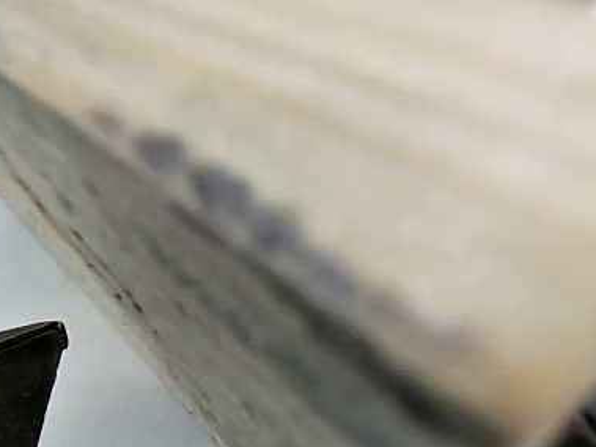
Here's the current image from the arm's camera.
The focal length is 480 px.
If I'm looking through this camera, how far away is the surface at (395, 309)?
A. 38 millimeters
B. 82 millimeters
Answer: A.
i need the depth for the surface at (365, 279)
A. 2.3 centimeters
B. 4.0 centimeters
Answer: B.
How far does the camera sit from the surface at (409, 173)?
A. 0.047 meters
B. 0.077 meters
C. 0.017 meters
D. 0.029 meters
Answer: A.
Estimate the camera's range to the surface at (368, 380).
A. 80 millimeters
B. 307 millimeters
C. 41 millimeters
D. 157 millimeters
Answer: C.
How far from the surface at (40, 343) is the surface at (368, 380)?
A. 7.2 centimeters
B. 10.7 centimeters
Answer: A.
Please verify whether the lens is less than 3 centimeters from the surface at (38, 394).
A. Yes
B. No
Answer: B.
